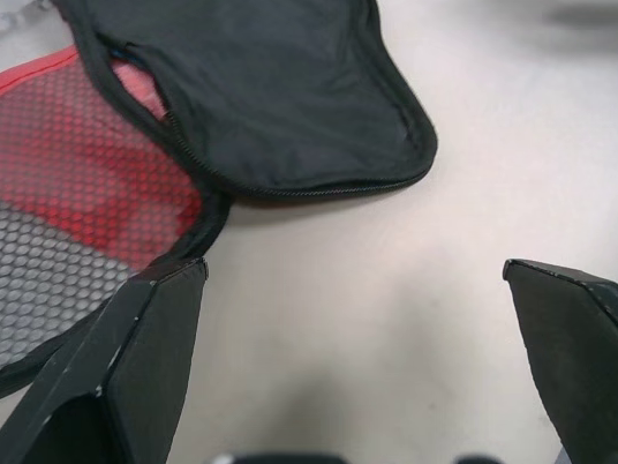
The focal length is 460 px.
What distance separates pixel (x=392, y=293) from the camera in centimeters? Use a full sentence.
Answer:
In camera coordinates, pixel (x=392, y=293) has a depth of 16.1 centimetres.
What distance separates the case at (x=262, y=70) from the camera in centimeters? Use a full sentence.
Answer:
In camera coordinates, the case at (x=262, y=70) has a depth of 22.7 centimetres.
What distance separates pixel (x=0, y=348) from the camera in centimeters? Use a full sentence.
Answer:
In camera coordinates, pixel (x=0, y=348) has a depth of 14.1 centimetres.
